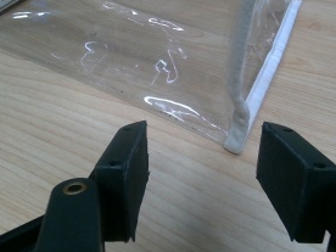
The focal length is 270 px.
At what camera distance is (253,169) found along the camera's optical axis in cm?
14.9

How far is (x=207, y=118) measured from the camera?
0.172m

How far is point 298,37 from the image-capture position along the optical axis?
0.230m

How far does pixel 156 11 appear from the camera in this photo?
25.3 cm

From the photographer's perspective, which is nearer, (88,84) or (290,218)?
(290,218)

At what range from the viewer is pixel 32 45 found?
0.719ft

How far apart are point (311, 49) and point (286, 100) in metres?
0.070

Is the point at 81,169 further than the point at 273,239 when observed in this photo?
Yes

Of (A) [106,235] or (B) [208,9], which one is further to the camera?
(B) [208,9]

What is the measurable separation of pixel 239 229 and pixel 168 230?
3.5 centimetres

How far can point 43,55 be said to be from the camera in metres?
0.212

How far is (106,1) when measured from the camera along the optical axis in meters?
0.264

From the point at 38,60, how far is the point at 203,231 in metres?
0.176

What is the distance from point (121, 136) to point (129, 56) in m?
0.136

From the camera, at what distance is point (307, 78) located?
0.197 meters

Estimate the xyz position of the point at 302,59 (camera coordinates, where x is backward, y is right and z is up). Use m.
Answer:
(-0.211, 0.109, 0.054)

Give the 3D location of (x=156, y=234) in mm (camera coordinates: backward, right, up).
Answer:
(-127, -6, -53)
